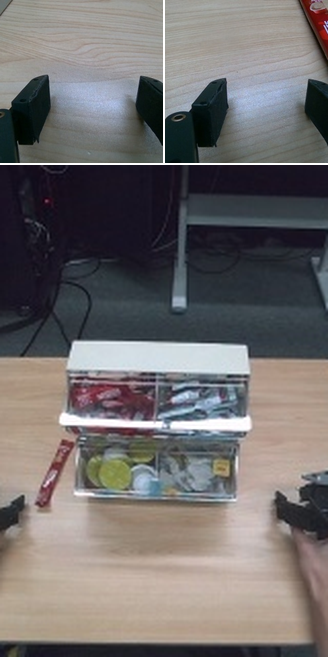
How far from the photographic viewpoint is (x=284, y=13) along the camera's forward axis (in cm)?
16.1

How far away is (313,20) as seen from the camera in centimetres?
13.9

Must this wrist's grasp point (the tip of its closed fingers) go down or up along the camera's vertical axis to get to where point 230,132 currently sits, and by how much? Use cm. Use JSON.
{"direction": "down", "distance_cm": 2.7}

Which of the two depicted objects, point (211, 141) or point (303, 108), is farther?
point (303, 108)

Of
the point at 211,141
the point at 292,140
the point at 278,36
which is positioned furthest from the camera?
the point at 278,36

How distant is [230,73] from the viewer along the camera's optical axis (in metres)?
0.12

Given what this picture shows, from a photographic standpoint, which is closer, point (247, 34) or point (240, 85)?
point (240, 85)

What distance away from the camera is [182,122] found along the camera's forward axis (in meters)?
0.06

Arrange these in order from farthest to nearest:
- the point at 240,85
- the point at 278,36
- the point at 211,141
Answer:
the point at 278,36 > the point at 240,85 > the point at 211,141

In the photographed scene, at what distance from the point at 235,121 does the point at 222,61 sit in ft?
0.18

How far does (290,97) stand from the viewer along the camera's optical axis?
112 mm

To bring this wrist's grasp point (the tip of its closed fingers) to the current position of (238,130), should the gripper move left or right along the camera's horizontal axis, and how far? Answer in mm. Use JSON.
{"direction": "left", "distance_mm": 20}

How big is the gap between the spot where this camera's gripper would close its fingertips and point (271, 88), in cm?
0.7

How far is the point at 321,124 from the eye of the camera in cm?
7.4

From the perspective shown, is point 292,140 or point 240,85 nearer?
point 292,140

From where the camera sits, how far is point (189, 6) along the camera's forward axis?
0.17 metres

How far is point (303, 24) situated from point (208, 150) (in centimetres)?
14.6

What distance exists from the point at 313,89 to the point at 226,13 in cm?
12.8

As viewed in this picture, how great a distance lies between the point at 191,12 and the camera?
0.541 ft

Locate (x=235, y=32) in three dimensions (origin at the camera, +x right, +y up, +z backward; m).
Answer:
(-0.011, 0.048, -0.148)

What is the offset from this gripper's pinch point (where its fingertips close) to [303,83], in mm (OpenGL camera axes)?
(32, 6, -5)

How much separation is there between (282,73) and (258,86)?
0.93 inches

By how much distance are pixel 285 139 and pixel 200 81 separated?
3.08 inches

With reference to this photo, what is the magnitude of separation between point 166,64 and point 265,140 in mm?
104

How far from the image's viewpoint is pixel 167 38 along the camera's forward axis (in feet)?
0.48

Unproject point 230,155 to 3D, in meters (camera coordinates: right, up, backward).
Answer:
(-0.010, -0.047, -0.094)

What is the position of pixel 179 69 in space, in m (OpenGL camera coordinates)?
(-0.057, 0.010, -0.127)
